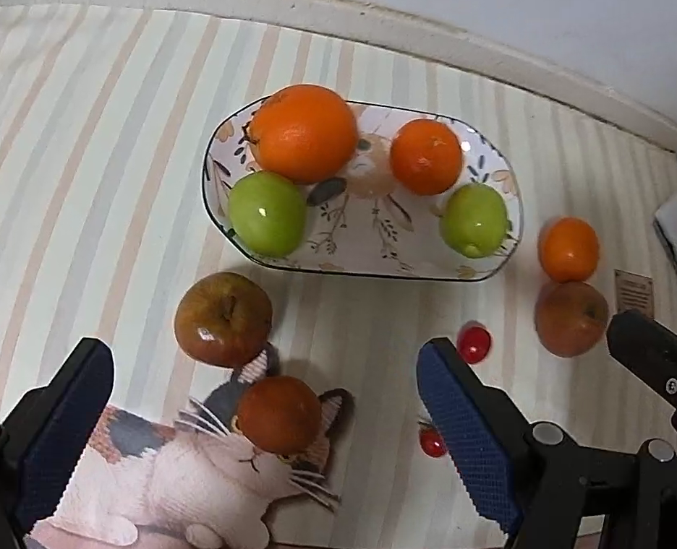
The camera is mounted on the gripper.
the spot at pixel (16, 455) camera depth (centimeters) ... 6
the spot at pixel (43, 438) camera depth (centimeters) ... 7
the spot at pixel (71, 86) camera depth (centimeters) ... 35
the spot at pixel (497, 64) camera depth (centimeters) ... 44
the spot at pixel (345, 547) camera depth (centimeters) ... 30
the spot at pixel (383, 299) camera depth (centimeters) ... 36
